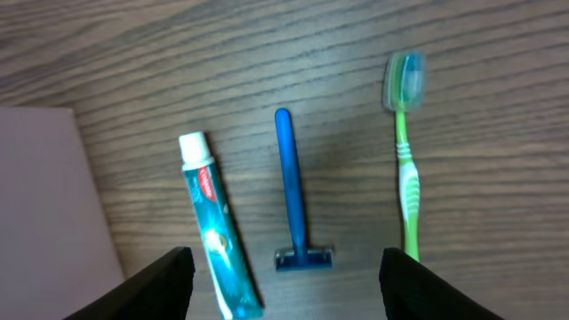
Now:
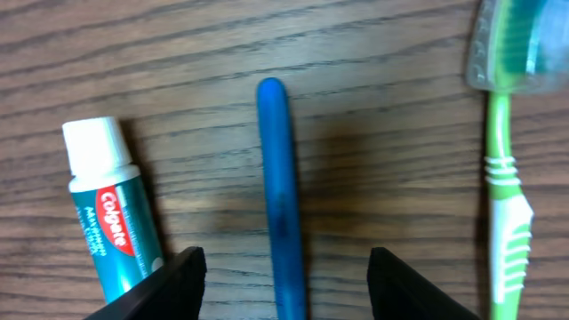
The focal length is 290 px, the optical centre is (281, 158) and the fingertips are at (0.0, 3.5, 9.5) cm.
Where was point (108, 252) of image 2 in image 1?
[203, 200]
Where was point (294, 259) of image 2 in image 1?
[298, 201]
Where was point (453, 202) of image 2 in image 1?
[382, 169]
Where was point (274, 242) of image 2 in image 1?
[286, 192]
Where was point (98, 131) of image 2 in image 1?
[196, 139]
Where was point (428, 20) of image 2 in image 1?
[361, 73]
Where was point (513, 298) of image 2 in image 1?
[413, 217]
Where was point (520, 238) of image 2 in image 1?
[412, 184]
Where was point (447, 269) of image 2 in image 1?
[382, 207]
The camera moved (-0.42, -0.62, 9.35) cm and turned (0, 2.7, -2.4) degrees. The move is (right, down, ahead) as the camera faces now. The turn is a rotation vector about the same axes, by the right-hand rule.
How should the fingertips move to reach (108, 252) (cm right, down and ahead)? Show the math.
Match in image 1: (203, 200)
Lens distortion: small
With the camera's turn undone = (203, 200) rotated by (0, -2.7, 2.4) degrees = (186, 197)
Shift in x = 186 - 108 = 78 px
Pixels from centre = 186 - 281 = -95 px
Depth = (focal length × move right - pixels from centre × move ahead) / shift = (290 × (-0.42) - (-95) × 9.35) / 78 = (-121.8 - (-888.25)) / 78 = 766.45 / 78 = 9.8 cm
Right of the camera = (x - centre x) × depth / focal length = (108 - 281) × 9.8 / 290 = -5.8 cm
Down from the camera = (y - centre y) × depth / focal length = (252 - 158) × 9.8 / 290 = 3.2 cm
From the fingertips = (right, down, depth) - fingertips = (-5.8, 3.2, 9.8) - (0.0, 3.5, 9.5) = (-5.8, -0.3, 0.3) cm
Is that point where the fingertips would close? no
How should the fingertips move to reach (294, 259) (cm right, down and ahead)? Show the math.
Match in image 1: (298, 201)
Lens distortion: small
With the camera's turn undone = (298, 201) rotated by (0, -2.7, 2.4) degrees = (283, 201)
Shift in y = 201 - 259 = -58 px
Pixels from centre = 201 - 158 = 43 px
Depth = (focal length × move down - pixels from centre × move ahead) / shift = (290 × (-0.62) - 43 × 9.35) / (-58) = (-179.8 - 402.05) / (-58) = -581.85 / (-58) = 10.0 cm
Right of the camera = (x - centre x) × depth / focal length = (294 - 281) × 10.0 / 290 = 0.4 cm
Down from the camera = (y - centre y) × depth / focal length = (259 - 158) × 10.0 / 290 = 3.5 cm
From the fingertips = (right, down, depth) - fingertips = (0.4, 3.5, 10.0) - (0.0, 3.5, 9.5) = (0.4, 0.0, 0.5) cm
Is that point where the fingertips would close? yes
